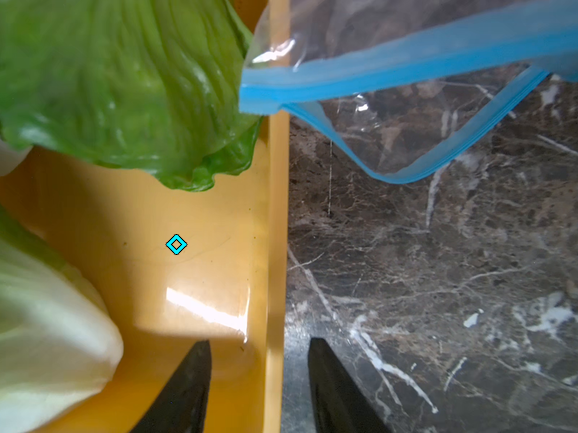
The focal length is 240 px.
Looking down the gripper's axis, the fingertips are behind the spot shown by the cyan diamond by 3.6 in.
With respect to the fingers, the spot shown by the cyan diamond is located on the left.
